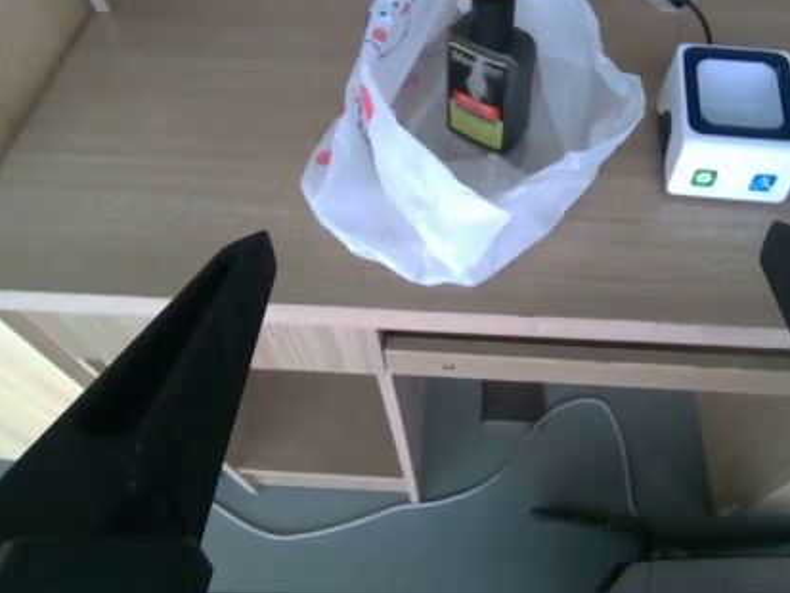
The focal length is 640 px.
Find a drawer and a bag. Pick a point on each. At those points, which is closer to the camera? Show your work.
Drawer: pixel (307, 349), depth ~ 53.0 cm
Bag: pixel (438, 207), depth ~ 39.1 cm
Depths: 39.1 < 53.0
Closer to the camera: bag
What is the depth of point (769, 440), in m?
0.85
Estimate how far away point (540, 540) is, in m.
1.00
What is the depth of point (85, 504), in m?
0.07
